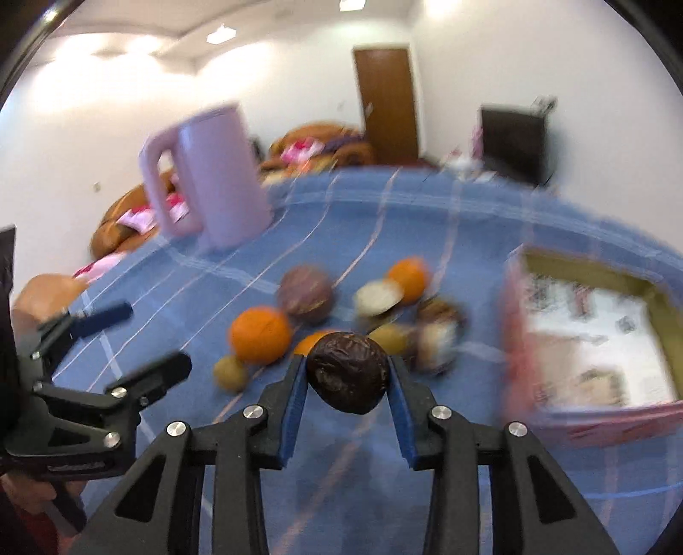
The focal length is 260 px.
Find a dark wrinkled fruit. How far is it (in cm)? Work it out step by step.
Pixel: (347, 366)
Endpoints: (313, 347), (383, 394)
Size in pixels = √((383 - 313)² + (394 - 347)²) = 84 px
Real size ≈ 3.5 cm
Depth = focal length × real size / size in pixels = 260 × 3.5 / 84 = 10.8 cm
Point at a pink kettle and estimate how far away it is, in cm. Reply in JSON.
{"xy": [209, 149], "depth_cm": 28.4}
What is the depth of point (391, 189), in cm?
32.0
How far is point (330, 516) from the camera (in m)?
0.10
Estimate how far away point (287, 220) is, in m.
0.40
